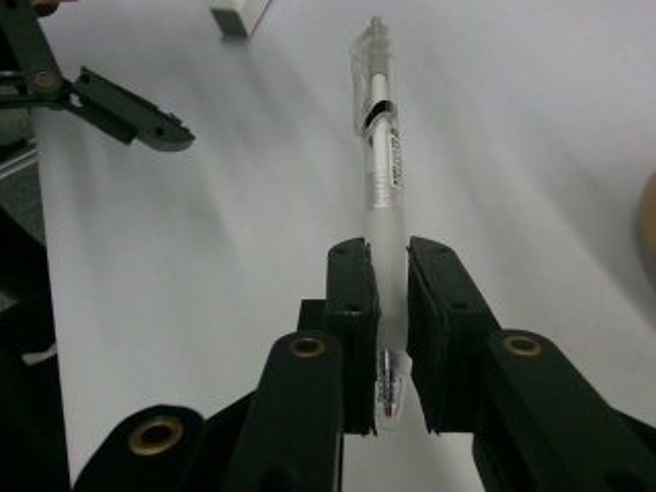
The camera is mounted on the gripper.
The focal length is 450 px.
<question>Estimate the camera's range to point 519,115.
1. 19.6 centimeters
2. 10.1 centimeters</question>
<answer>1</answer>
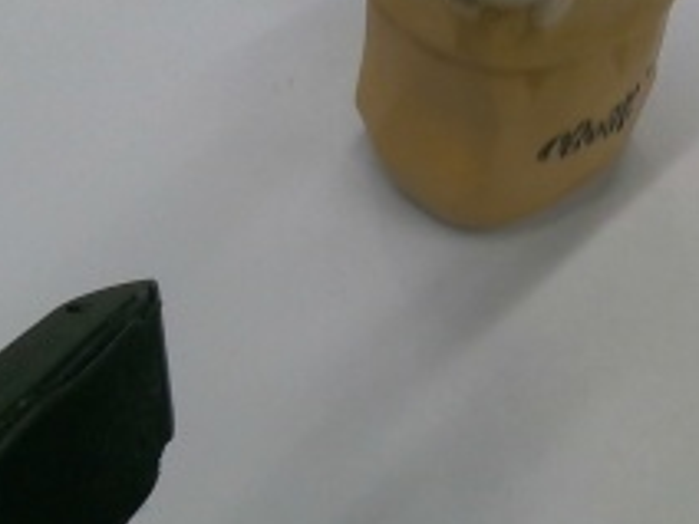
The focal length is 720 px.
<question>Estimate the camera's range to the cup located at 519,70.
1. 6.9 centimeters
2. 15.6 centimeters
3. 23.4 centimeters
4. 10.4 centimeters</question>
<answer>2</answer>
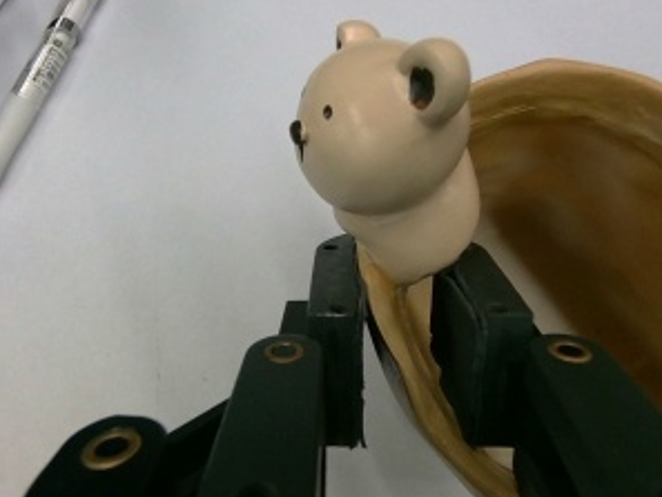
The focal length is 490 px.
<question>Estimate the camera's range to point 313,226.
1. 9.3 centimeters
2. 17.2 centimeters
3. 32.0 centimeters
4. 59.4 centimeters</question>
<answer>2</answer>
